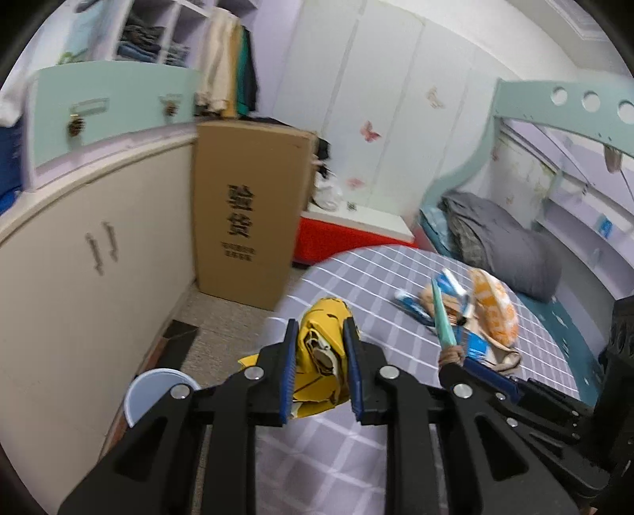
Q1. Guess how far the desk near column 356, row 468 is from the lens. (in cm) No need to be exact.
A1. 14cm

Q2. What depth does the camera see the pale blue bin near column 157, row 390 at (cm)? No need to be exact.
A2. 55cm

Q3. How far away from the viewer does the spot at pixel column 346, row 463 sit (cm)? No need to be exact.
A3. 14cm

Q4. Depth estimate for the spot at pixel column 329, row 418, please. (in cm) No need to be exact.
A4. 17cm

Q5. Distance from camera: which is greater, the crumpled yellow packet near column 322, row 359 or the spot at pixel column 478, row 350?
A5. the spot at pixel column 478, row 350

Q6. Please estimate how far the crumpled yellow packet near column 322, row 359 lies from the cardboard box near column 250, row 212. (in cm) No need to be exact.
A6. 89cm

